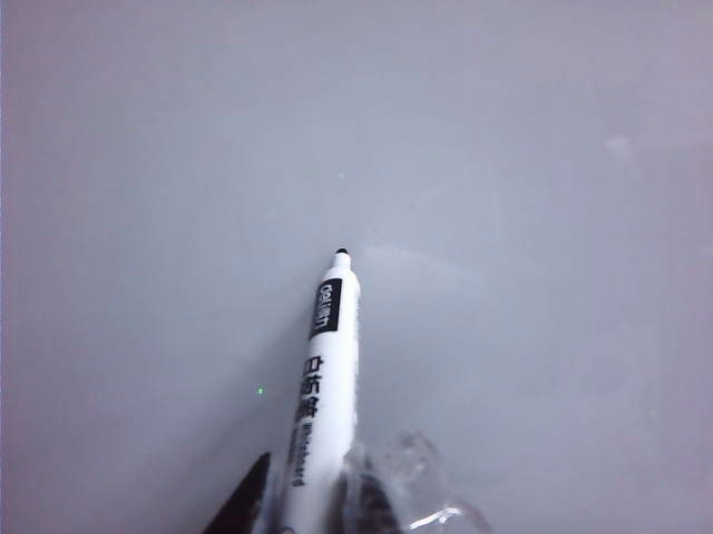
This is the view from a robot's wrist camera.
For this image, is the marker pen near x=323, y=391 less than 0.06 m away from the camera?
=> No.
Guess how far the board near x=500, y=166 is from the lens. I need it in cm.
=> 17.7
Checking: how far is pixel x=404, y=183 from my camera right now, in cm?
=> 18.6
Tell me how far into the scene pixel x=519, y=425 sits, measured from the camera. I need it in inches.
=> 7.3
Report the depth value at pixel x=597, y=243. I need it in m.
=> 0.170
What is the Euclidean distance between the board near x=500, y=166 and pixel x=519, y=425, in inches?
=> 3.7
